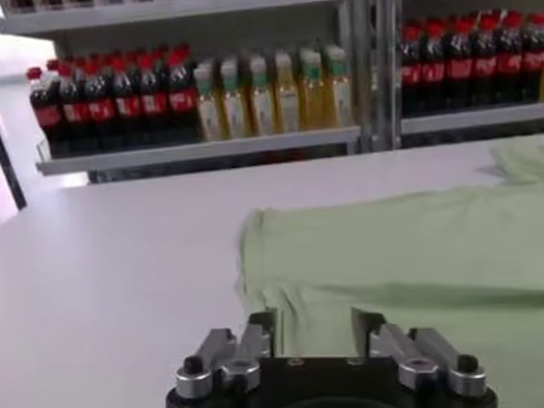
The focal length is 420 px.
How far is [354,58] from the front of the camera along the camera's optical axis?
1.106 m

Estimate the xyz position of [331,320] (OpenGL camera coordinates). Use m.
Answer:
(0.046, -0.091, -0.316)

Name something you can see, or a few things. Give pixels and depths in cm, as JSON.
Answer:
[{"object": "shirt", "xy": [493, 259], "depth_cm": 36.7}]

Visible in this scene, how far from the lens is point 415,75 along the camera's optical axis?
1.105 m

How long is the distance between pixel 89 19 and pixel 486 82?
3.425ft

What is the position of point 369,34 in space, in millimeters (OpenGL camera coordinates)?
(234, 402, -988)

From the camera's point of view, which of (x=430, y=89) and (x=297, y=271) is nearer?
(x=297, y=271)

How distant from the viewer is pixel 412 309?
0.324 m

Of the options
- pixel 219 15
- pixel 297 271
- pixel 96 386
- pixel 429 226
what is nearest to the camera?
pixel 96 386

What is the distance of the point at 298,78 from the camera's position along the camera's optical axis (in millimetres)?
1148

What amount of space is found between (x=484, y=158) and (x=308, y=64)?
61.7 centimetres

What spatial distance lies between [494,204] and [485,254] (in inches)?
4.55

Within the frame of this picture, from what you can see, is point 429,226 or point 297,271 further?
point 429,226

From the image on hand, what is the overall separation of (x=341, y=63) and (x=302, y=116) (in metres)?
0.171

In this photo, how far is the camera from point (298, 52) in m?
1.232

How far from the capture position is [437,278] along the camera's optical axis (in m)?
0.351

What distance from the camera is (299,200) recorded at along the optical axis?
1.798 feet

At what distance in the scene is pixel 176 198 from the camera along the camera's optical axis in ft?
1.969
